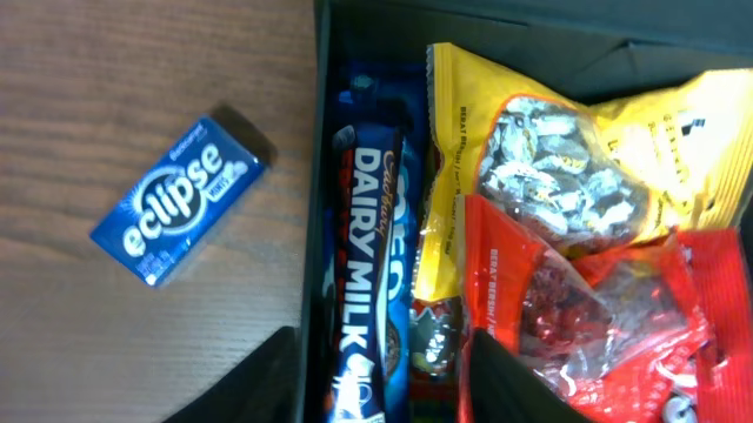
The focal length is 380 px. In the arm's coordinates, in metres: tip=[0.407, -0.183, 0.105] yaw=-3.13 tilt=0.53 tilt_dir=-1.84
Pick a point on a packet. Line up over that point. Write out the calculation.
Packet: pixel (620, 169)
Spot straight below the gripper: (357, 313)
Gap right in the image: about 0.119 m
Gap up in the image: about 0.058 m
Image right, in the arm's axes = (cos(yaw), sin(yaw)) = (cos(-3.13), sin(-3.13)) = (-1.000, -0.012)
Image up, in the arm's axes = (-sin(yaw), cos(yaw)) = (0.012, -1.000)
Move = gap right * image right + gap up * image up = 0.119 * (-1.000, -0.012) + 0.058 * (0.012, -1.000) = (-0.118, -0.059) m
Target = tip + move = (0.407, -0.183) + (-0.118, -0.059) = (0.289, -0.242) m
Length of the move = sqrt((-0.118)^2 + (-0.059)^2) = 0.132 m
Lined up before the move (within 0.02 m)? 0.132 >= 0.02, so no
